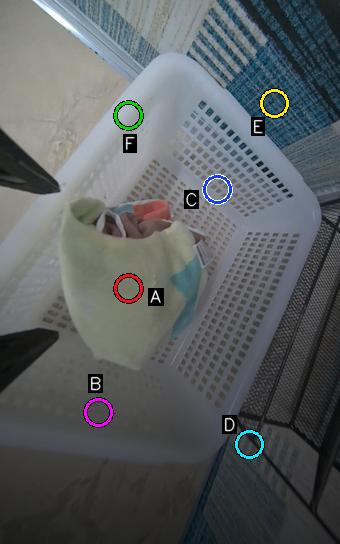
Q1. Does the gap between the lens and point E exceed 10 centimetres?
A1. yes

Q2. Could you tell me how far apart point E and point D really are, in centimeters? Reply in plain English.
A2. About 56.6 centimetres apart.

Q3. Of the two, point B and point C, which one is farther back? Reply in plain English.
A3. Farther: point C

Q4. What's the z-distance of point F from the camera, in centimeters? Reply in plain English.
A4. Point F sits about 16.4 centimetres away.

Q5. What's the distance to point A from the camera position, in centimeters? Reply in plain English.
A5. About 14.8 centimetres from the camera.

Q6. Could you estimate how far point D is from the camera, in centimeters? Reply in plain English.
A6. 33.7 centimetres.

